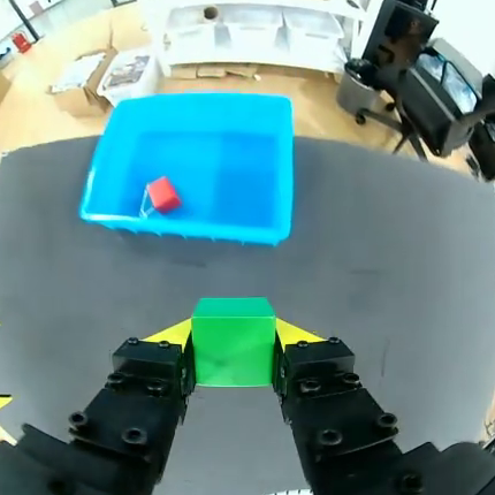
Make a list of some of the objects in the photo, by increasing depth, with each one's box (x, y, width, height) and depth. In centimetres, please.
- red cube: [146, 176, 35, 37], 26.5 cm
- blue plastic bin: [79, 93, 215, 152], 30.5 cm
- cardboard box: [48, 46, 69, 71], 103.5 cm
- white shelf: [165, 26, 181, 47], 109.1 cm
- clear plastic storage box: [97, 47, 63, 60], 111.5 cm

